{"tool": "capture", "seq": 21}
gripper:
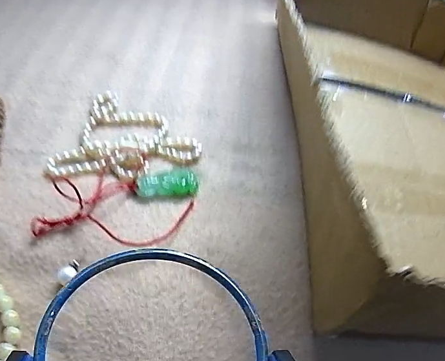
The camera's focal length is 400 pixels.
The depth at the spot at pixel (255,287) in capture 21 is 6.3 in.
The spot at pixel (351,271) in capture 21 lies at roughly 4.7 in from the camera.
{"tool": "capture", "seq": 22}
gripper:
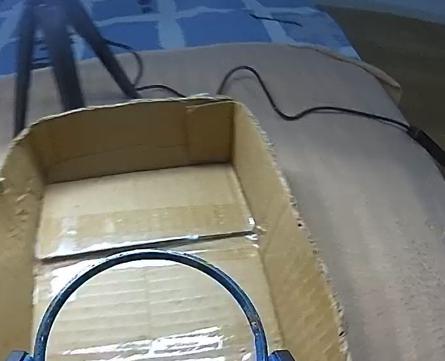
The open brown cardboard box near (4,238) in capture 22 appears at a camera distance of 8.5 in.
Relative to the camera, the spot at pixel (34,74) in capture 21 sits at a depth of 9.1 in.
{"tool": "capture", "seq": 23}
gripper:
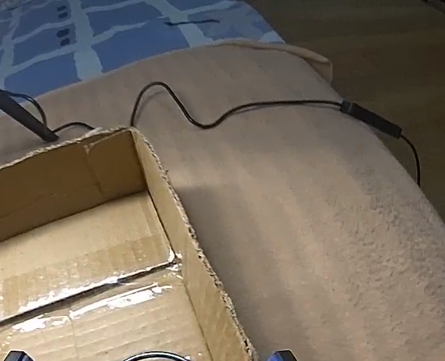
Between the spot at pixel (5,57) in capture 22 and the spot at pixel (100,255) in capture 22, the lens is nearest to the spot at pixel (100,255) in capture 22.
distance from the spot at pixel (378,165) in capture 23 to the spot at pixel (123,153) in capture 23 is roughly 8.0 in
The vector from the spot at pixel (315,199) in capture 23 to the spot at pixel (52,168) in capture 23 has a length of 7.5 in.
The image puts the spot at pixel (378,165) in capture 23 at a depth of 12.4 in.
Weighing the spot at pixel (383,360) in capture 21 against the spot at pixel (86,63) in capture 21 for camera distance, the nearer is the spot at pixel (383,360) in capture 21.
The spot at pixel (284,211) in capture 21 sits 7.3 in from the camera.
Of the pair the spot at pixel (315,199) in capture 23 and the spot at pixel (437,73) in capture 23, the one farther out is the spot at pixel (437,73) in capture 23.
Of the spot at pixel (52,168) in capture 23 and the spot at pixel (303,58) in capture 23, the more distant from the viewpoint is the spot at pixel (303,58) in capture 23.
